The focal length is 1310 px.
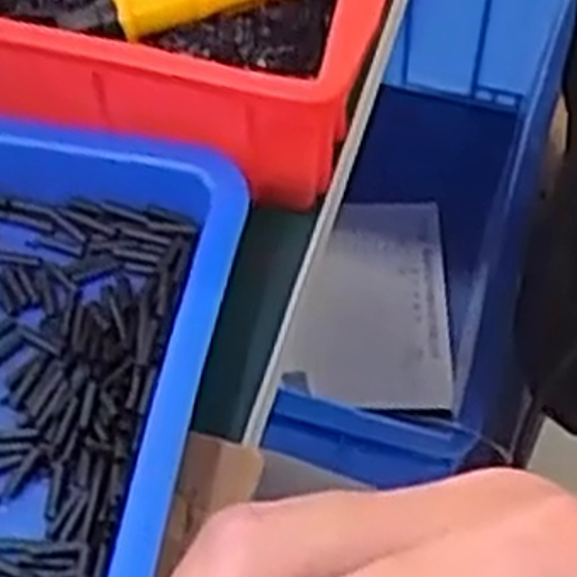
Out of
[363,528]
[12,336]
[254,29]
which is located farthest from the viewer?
[254,29]

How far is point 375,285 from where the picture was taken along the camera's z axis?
117.9cm

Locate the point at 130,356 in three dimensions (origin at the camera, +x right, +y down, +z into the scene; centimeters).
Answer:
(-4.5, 1.9, 36.6)

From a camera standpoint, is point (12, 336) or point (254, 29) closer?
point (12, 336)

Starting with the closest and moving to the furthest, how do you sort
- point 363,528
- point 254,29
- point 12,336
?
point 363,528 → point 12,336 → point 254,29

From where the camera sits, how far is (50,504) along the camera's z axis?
0.345 m

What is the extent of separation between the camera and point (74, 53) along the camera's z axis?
36.9 centimetres

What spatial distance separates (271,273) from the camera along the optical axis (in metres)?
0.419

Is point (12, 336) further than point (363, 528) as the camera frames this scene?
Yes

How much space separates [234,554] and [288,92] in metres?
0.180

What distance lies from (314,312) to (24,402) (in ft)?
2.587

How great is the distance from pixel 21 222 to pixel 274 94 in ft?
0.307

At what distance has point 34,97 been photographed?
392 mm

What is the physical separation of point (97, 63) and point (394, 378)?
31.18 inches

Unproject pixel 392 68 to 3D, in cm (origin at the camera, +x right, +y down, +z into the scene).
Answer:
(10.3, -21.8, 131.7)

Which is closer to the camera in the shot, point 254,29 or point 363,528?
point 363,528

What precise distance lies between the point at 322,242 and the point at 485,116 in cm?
28.0

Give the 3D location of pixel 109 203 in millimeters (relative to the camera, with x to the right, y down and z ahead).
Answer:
(-55, -26, 399)

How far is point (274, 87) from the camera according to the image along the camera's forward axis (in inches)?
14.19

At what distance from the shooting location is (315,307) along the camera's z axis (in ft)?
3.763

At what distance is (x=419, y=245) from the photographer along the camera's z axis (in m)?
1.201

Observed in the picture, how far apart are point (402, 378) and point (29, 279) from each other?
773mm

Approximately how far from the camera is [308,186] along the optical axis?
1.318 feet
